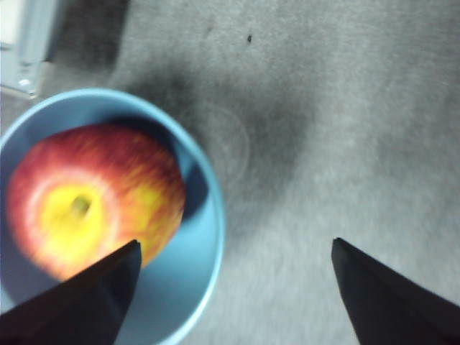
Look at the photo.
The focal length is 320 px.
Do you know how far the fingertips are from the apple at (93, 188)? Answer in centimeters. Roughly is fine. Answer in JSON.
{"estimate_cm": 6}
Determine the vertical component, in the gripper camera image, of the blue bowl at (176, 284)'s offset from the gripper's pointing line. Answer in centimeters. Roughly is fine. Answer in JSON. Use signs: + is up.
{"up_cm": -4}
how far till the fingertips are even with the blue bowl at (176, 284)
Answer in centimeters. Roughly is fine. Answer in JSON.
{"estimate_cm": 3}
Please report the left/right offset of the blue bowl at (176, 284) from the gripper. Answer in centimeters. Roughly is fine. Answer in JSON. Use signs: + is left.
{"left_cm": 3}
